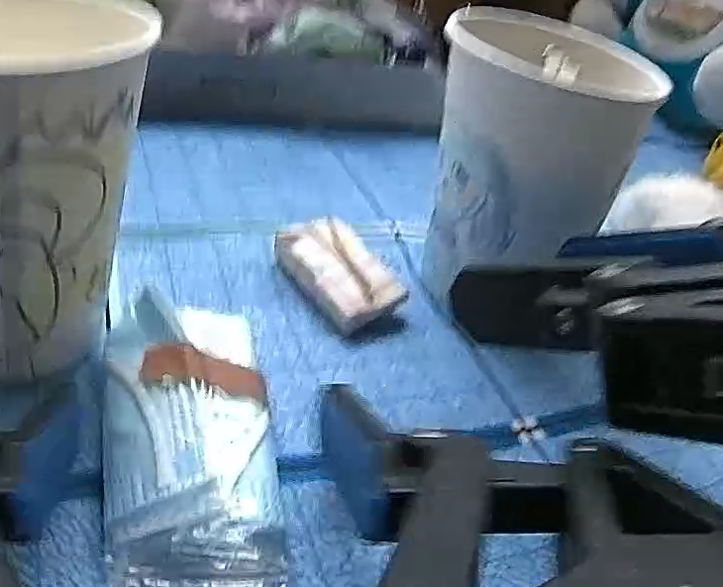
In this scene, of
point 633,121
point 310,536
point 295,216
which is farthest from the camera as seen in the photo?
point 295,216

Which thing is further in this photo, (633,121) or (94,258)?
(633,121)

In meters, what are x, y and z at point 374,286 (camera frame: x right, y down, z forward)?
(0.004, -0.002, 0.235)

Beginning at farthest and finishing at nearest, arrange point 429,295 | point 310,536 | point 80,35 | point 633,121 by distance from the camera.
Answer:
point 429,295 > point 633,121 > point 80,35 > point 310,536

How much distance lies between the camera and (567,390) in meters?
0.227

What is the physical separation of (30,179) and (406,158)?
231 millimetres

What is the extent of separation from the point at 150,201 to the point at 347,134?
0.128 metres

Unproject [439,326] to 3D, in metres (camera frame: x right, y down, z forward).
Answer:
(0.026, 0.011, 0.243)

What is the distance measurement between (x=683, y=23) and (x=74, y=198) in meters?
0.480

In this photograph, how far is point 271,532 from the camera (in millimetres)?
132

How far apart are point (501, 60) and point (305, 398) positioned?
0.359 feet

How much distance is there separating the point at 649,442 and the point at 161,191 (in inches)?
7.86

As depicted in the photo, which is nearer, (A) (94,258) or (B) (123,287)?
(A) (94,258)

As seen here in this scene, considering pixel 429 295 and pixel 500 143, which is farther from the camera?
pixel 429 295

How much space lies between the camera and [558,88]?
19.7 centimetres

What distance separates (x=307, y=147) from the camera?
13.49 inches

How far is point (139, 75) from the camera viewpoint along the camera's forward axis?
0.512ft

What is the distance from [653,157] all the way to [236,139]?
0.268m

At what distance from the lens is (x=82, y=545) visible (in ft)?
0.457

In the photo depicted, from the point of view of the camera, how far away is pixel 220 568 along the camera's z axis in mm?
125

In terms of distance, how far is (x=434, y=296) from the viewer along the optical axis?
0.848 ft

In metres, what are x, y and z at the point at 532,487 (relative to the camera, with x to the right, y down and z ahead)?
(0.023, 0.026, 0.094)

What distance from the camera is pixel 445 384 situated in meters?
0.219
